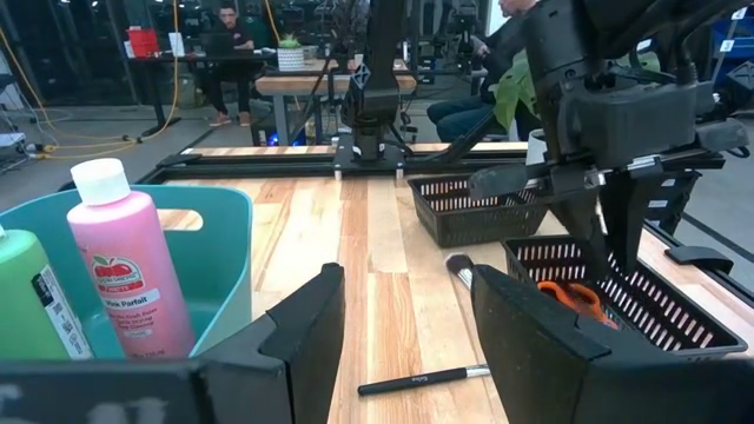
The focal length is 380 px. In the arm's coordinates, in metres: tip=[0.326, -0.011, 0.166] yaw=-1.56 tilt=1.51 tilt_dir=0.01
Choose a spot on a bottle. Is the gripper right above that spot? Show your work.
Bottle: at (113, 222)
Spot straight below the gripper: below the image
Gap right in the image ≈ -0.179 m
Gap up in the image ≈ 0.123 m
Image right, in the arm's axes = (cos(yaw), sin(yaw)) = (cos(-1.56), sin(-1.56)) = (0.011, -1.000)
Image up, in the arm's axes = (-sin(yaw), cos(yaw)) = (1.000, 0.011)
Move = gap right · image right + gap up · image up = -0.179 · (0.011, -1.000) + 0.123 · (1.000, 0.011) = (0.121, 0.180) m
Goal = tip + move = (0.326, -0.011) + (0.121, 0.180) = (0.447, 0.169) m
Distance to move = √(0.121² + 0.180²) = 0.217 m
Lined up (within 0.02 m)? 0.217 ≥ 0.02, so no
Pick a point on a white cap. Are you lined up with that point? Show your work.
White cap: at (98, 174)
Spot straight below the gripper: below the image
Gap right in the image ≈ -0.187 m
Gap up in the image ≈ 0.134 m
Image right, in the arm's axes = (cos(yaw), sin(yaw)) = (cos(-1.56), sin(-1.56)) = (0.011, -1.000)
Image up, in the arm's axes = (-sin(yaw), cos(yaw)) = (1.000, 0.011)
Move = gap right · image right + gap up · image up = -0.187 · (0.011, -1.000) + 0.134 · (1.000, 0.011) = (0.132, 0.188) m
Goal = tip + move = (0.326, -0.011) + (0.132, 0.188) = (0.458, 0.177) m
Distance to move = √(0.132² + 0.188²) = 0.230 m
Lined up (within 0.02 m)? 0.230 ≥ 0.02, so no
